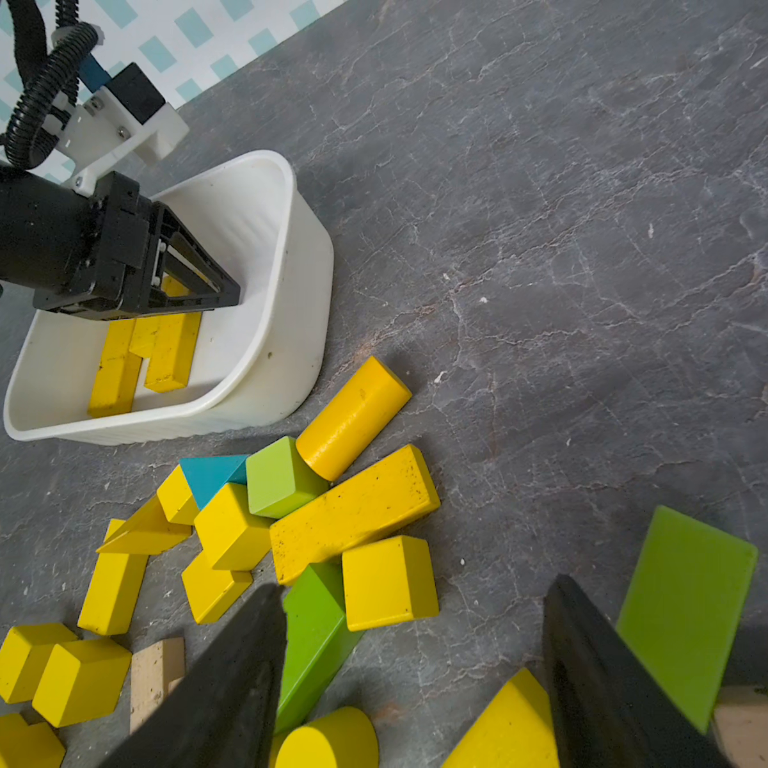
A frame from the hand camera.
how to center the jaws on the white tub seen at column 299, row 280? left or right, up or down, how much
Give it in centimeters. Leave out the unit. Positive means left and up.
[6.4, 2.2]
What forward distance along the tool axis separates the fingertips from the yellow building blocks? Give it in centimeters. Leave out the unit.
9.8
Quick check: fingertips to the white tub, along the approach axis, how far? Give it in centimeters. Leave out the unit.
17.7
Does the ray from the fingers go within 4 cm of the yellow building blocks?
no
